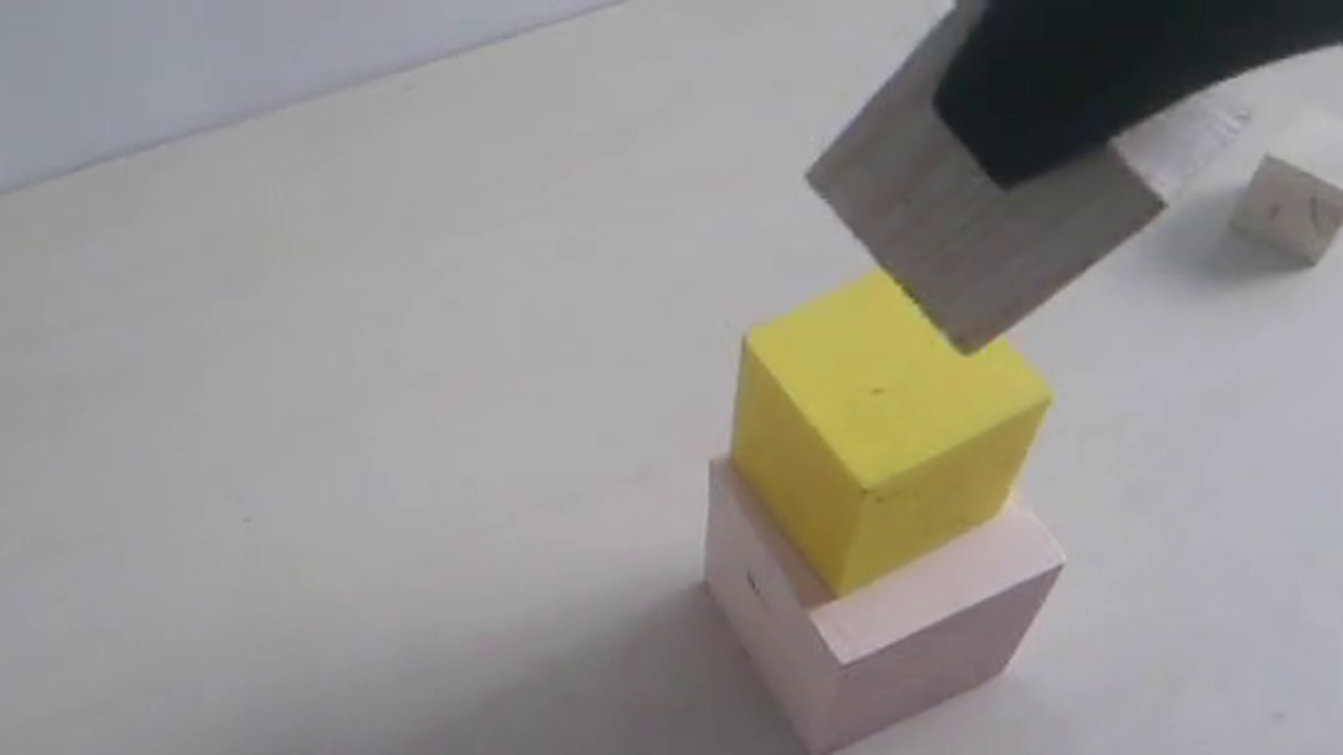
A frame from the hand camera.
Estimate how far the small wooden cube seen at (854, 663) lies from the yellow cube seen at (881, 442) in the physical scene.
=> ~7.2 cm
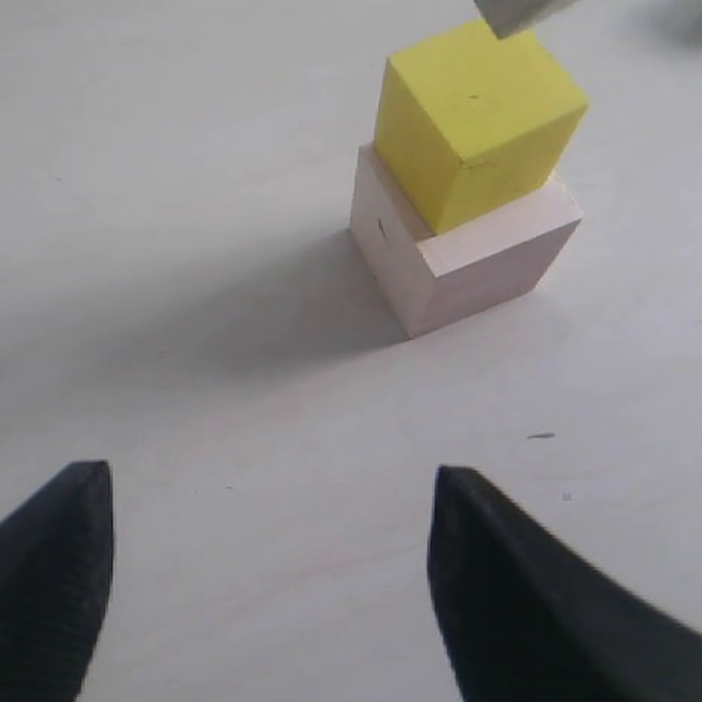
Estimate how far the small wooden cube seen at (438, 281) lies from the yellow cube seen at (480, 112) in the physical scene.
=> ~7.9 cm
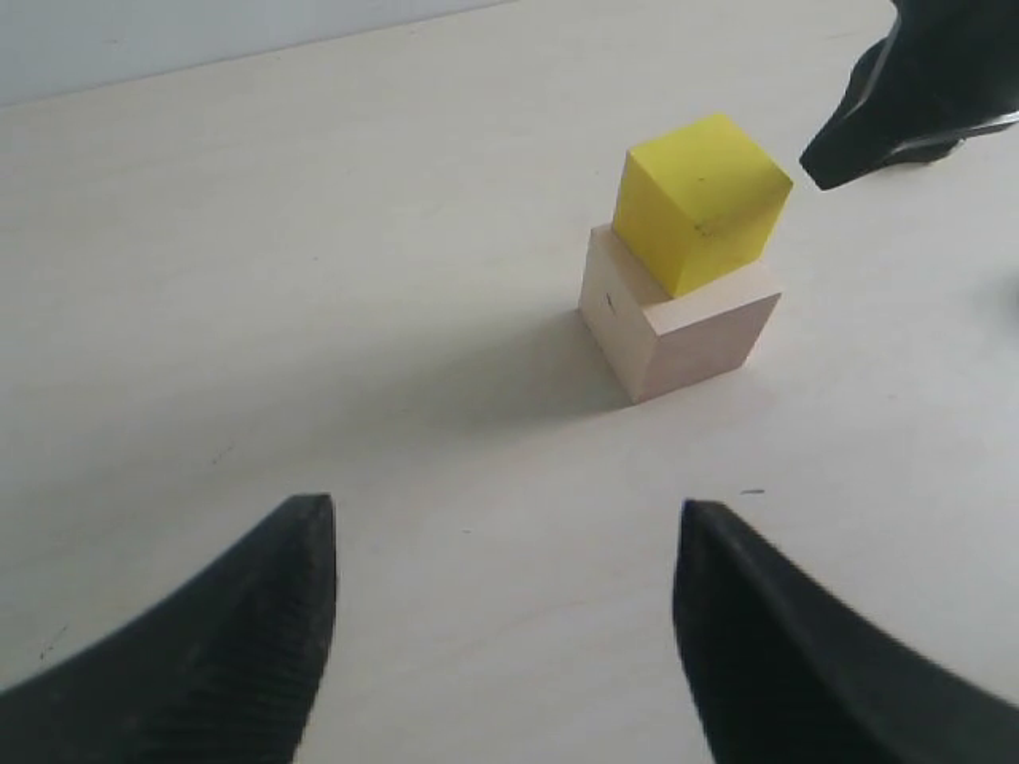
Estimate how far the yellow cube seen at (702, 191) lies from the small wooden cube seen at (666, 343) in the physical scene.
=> ~8.3 cm
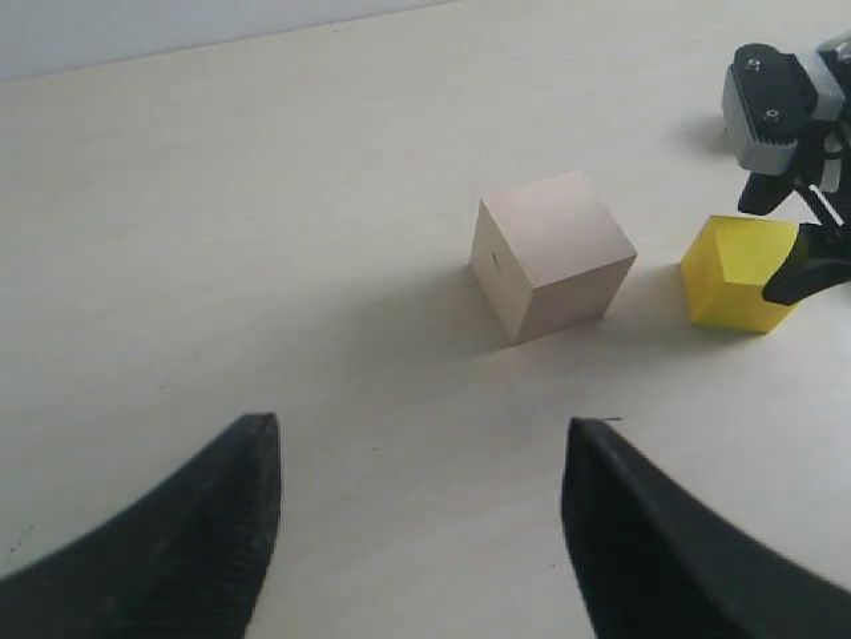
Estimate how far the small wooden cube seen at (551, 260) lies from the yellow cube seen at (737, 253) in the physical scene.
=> ~14.0 cm
